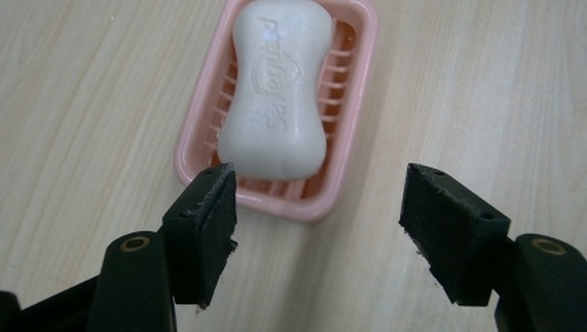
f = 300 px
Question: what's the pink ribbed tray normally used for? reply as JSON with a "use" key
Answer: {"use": "holding a bar of soap and letting it drain"}

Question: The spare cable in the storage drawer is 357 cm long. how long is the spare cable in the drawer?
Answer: 357 cm

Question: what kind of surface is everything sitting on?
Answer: light wood-grain tabletop

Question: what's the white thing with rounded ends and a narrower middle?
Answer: It's a bar of soap with lettering pressed into it.

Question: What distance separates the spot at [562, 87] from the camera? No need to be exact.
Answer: Around 17 cm

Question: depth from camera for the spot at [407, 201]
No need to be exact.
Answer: Around 9 cm

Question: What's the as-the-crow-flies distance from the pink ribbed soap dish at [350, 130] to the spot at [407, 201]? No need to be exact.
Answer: Around 6 cm

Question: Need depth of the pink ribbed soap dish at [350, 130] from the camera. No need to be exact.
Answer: Around 14 cm

